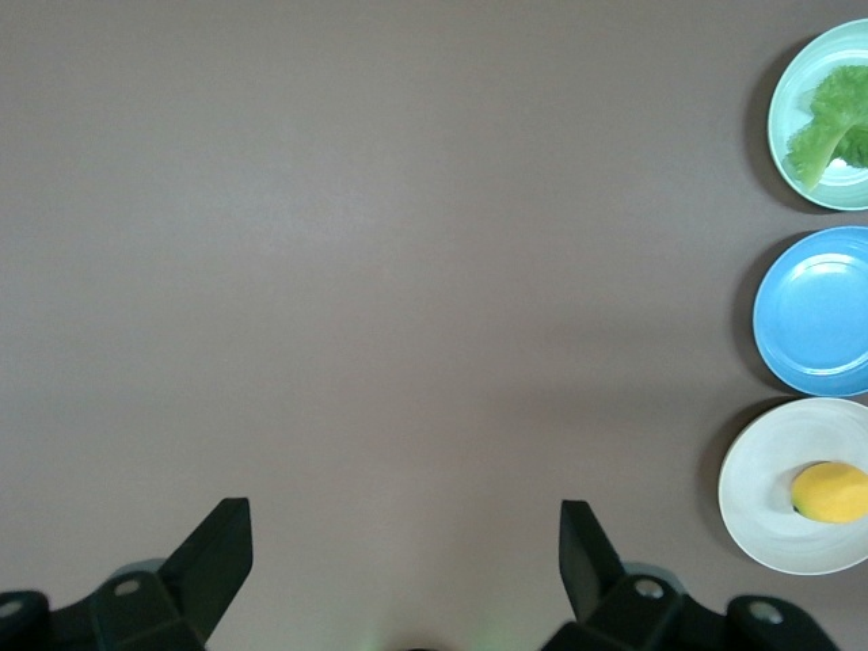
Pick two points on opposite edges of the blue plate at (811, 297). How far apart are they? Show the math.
Physical size ≈ 18.6 cm
Opposite edges: (811, 235), (811, 393)
Size in pixels = 393 - 235 = 158 px
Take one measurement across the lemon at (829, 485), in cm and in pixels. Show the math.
Physical size ≈ 7.0 cm
Opposite edges: (829, 461), (829, 522)
Size in pixels = 522 - 461 = 61 px
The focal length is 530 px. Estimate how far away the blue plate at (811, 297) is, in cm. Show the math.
Distance = focal length × physical size / size in pixels = 530 × 18.6 / 158 = 62.4 cm
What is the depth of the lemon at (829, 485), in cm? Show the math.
Distance = focal length × physical size / size in pixels = 530 × 7.0 / 61 = 60.8 cm
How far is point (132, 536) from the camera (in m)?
0.695
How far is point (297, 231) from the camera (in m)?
0.632
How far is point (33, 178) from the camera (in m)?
0.635
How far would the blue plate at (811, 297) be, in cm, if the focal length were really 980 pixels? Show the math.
Distance = focal length × physical size / size in pixels = 980 × 18.6 / 158 = 115.4 cm
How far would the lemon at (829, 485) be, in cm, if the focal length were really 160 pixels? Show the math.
Distance = focal length × physical size / size in pixels = 160 × 7.0 / 61 = 18.4 cm
